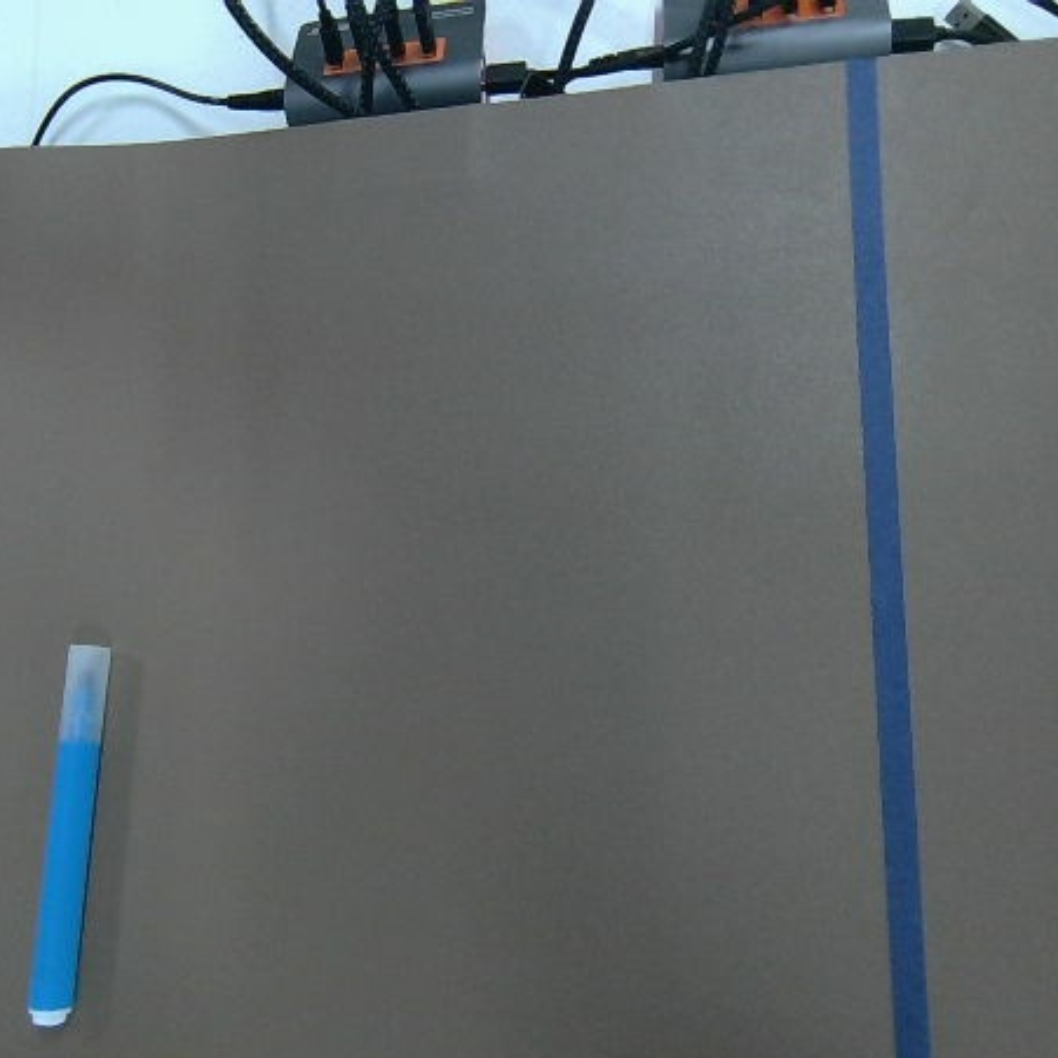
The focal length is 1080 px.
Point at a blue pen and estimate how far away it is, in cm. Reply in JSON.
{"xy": [76, 787], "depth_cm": 38.9}
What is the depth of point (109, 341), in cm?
42.8
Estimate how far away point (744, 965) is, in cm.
34.2
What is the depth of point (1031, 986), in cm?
32.4
